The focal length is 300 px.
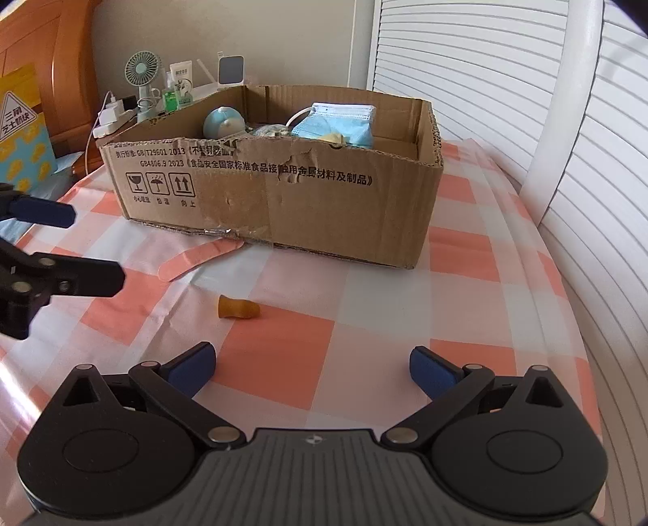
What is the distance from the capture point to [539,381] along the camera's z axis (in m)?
0.070

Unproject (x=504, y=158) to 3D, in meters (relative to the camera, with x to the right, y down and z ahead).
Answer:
(0.293, -0.183, 0.372)

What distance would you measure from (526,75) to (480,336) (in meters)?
0.393

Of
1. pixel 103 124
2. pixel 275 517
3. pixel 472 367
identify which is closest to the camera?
pixel 275 517

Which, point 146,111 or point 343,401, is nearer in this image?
point 343,401

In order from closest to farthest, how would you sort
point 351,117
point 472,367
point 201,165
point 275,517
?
point 275,517 → point 472,367 → point 201,165 → point 351,117

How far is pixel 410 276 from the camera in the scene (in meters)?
0.196

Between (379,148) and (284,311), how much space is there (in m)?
0.246

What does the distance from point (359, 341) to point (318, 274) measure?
0.182ft

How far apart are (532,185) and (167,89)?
82.1cm

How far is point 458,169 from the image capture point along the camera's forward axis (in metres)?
0.323

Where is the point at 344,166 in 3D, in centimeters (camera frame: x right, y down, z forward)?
(1.6, -5.9, 15.3)

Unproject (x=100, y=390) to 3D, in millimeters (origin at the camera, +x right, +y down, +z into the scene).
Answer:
(-58, 31, 63)

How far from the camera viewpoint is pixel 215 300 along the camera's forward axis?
18.0cm

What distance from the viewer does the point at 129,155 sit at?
0.599 feet

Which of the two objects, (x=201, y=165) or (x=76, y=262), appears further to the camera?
(x=201, y=165)

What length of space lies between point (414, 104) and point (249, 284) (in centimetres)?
30.2

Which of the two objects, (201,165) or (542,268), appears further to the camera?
(542,268)

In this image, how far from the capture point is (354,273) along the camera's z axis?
0.199 meters

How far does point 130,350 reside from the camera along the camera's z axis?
151 millimetres

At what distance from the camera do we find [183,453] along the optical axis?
48 mm

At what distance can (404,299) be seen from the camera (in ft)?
0.601

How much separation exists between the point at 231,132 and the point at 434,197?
0.235m
